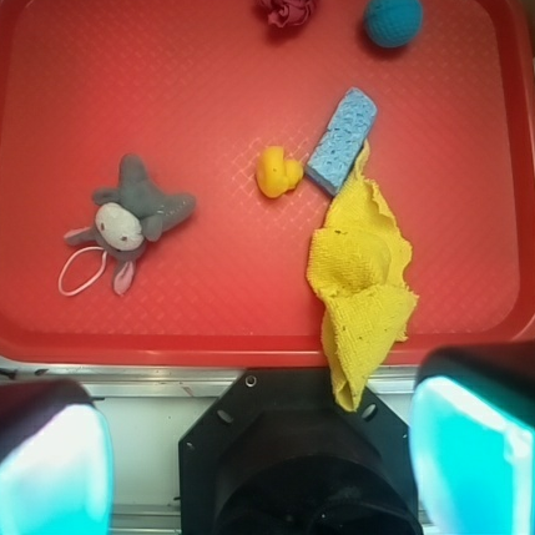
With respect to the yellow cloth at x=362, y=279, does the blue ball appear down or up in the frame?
Up
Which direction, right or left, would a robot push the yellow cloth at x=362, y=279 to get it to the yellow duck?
Left
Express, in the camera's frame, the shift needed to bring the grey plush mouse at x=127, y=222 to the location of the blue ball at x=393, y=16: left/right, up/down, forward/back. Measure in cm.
Right: 17.0 cm, up: 13.9 cm, forward: 2.0 cm
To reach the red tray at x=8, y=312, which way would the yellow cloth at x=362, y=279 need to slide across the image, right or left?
Left
